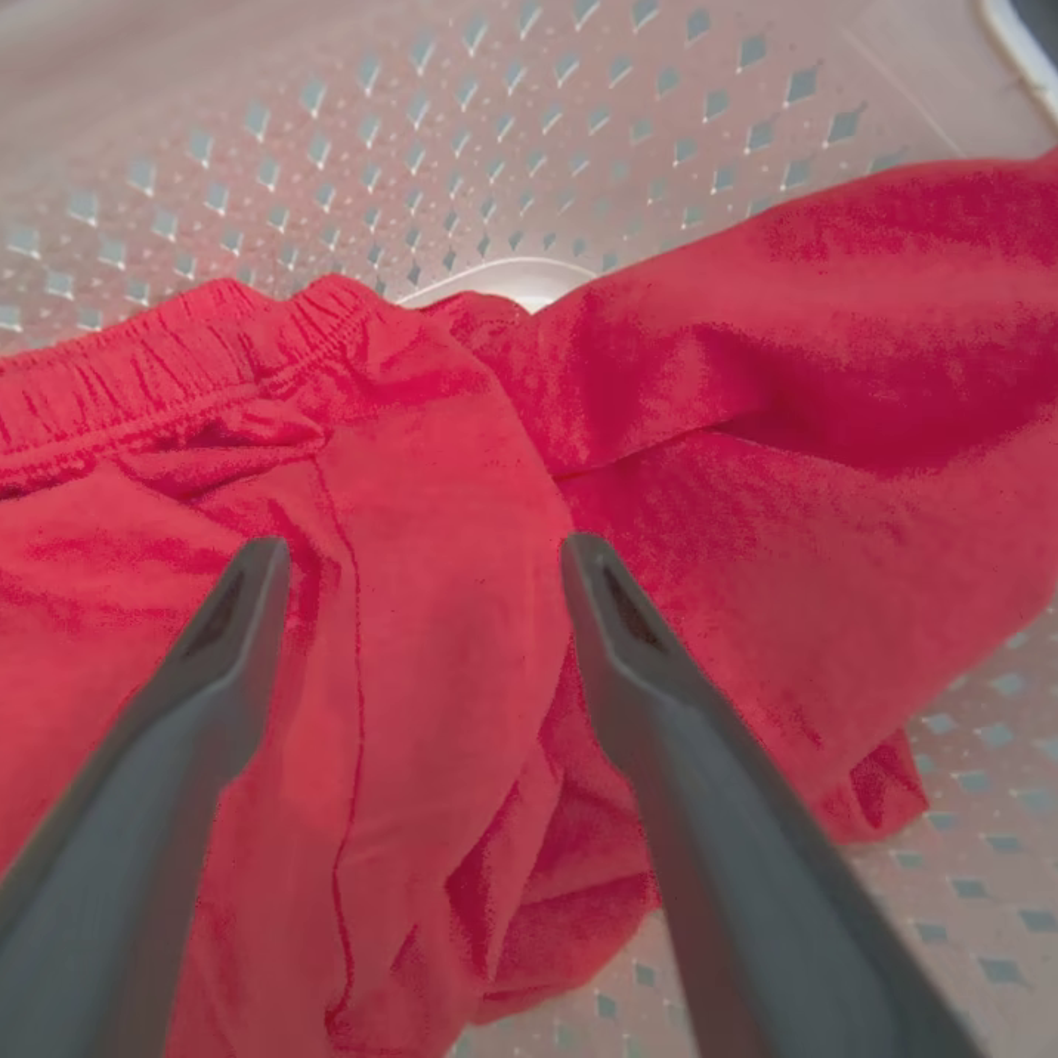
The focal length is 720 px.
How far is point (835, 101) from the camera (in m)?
0.151
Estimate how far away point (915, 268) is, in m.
0.138
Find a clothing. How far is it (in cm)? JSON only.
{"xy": [686, 421], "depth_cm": 16.1}
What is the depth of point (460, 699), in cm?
13.5
